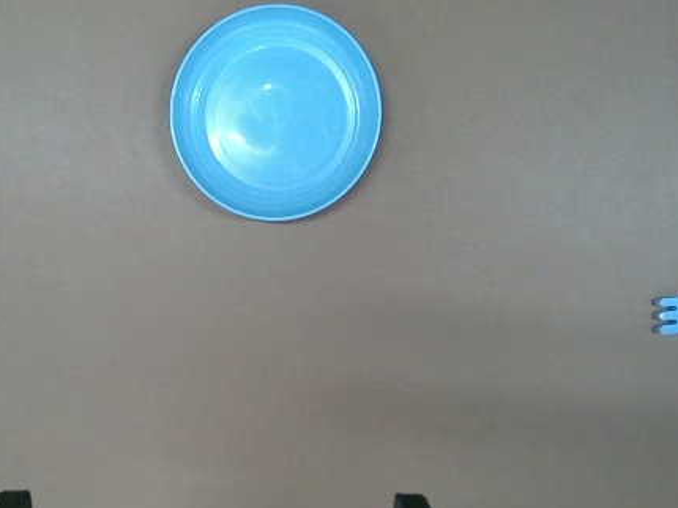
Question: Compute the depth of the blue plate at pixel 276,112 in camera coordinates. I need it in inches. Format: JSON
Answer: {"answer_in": 23.4}

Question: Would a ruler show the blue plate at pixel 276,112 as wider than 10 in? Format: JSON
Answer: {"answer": false}

